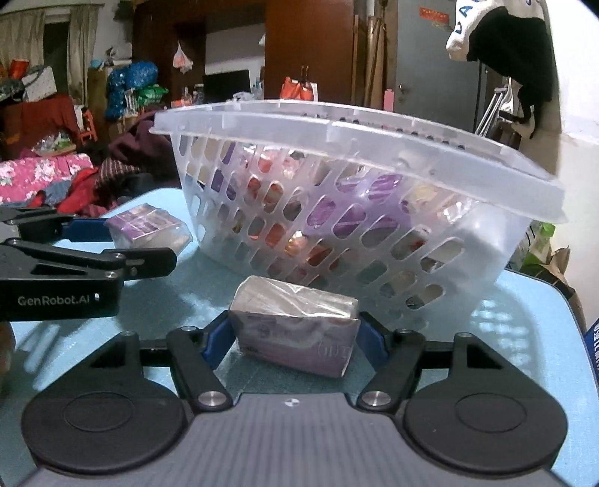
Input: Seen from the camera, which is farther off, the point at 490,292 or the pale wrapped box at pixel 296,325?
Output: point at 490,292
Input: How much farther than the point at 117,281 is the point at 319,70 from the camera? (in inches)
Output: 71.6
Input: How far off is the point at 251,23 from whoever took this picture? (in inches)
Output: 85.1
Input: Could you check if the point at 146,94 is closer to the camera than 200 inches?
Output: Yes.
Input: Does the camera see the point at 256,253 from a shorter distance than the point at 223,372?
Output: No.
